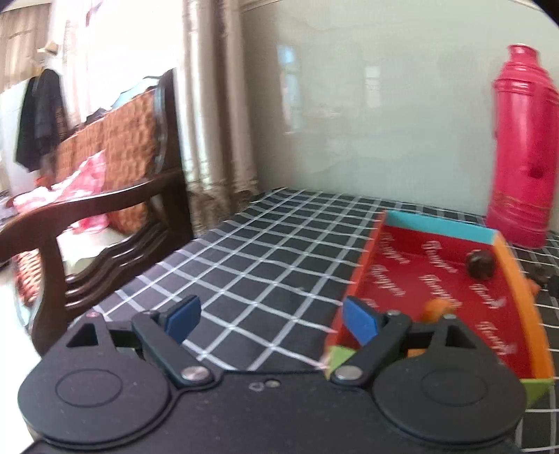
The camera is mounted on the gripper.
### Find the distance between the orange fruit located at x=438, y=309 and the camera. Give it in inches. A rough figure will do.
The orange fruit located at x=438, y=309 sits about 7 inches away.

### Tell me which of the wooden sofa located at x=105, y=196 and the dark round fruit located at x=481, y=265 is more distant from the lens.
The wooden sofa sits farther back.

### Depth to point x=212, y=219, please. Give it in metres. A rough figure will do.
Roughly 0.63 metres.

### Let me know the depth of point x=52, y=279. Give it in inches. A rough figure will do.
Close to 16 inches.

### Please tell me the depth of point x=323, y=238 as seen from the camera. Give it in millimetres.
Approximately 380 millimetres.

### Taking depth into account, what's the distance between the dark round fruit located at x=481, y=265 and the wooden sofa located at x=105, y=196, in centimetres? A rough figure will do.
Best guess: 68 centimetres.

